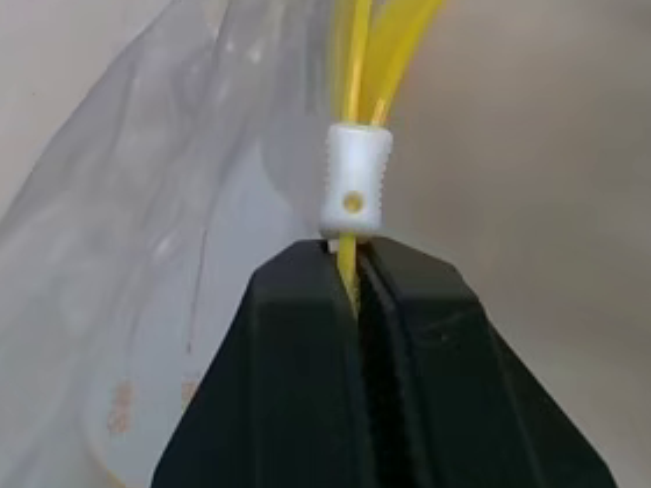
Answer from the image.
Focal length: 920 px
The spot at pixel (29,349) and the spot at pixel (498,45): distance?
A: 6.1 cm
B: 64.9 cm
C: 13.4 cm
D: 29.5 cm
C: 13.4 cm
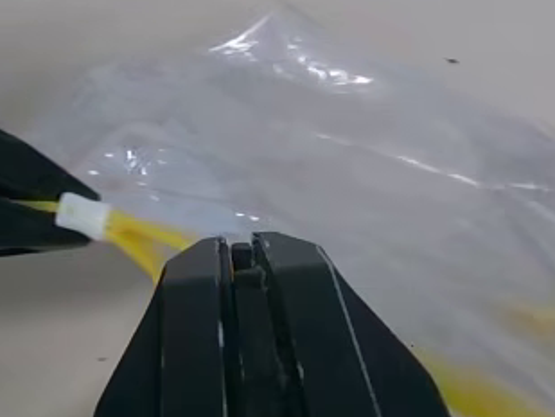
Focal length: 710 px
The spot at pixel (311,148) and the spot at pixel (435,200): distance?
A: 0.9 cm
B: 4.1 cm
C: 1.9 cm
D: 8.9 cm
B: 4.1 cm
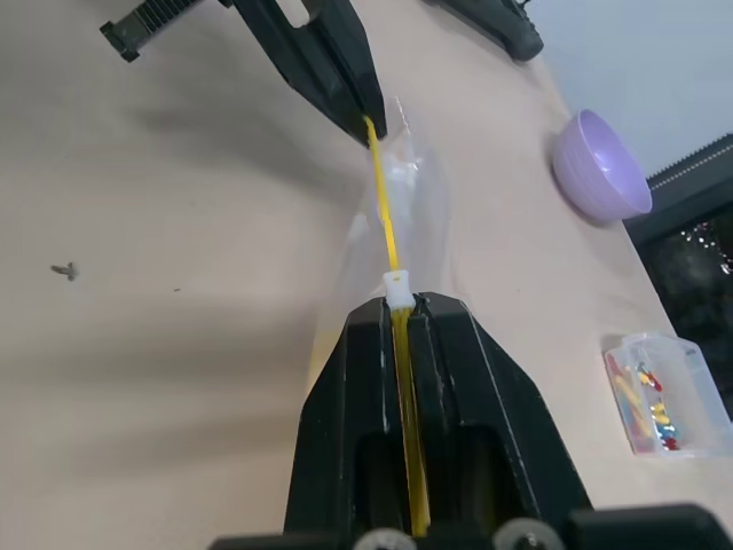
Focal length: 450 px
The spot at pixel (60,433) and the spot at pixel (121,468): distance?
2.3 cm
